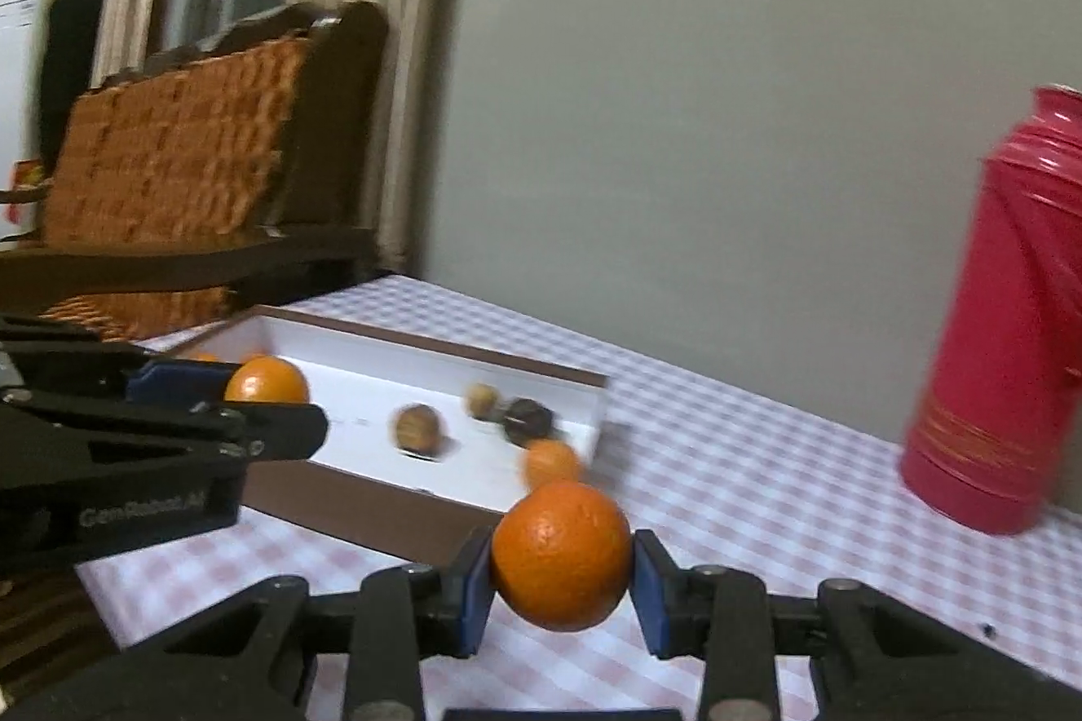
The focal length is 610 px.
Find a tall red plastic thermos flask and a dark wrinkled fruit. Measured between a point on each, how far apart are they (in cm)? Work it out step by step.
Tall red plastic thermos flask: at (1056, 348), depth ~ 34.7 cm
Dark wrinkled fruit: at (526, 422), depth ~ 43.6 cm
Gap in the image plane ~ 40.0 cm
Depth gap = 43.6 - 34.7 = 8.9 cm
Distance = sqrt(gap in the image plane**2 + depth gap**2) = sqrt(40.0**2 + 8.9**2) = 41.0 cm
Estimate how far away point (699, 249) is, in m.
0.651
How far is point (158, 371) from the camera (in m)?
0.170
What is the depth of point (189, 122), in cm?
83.5
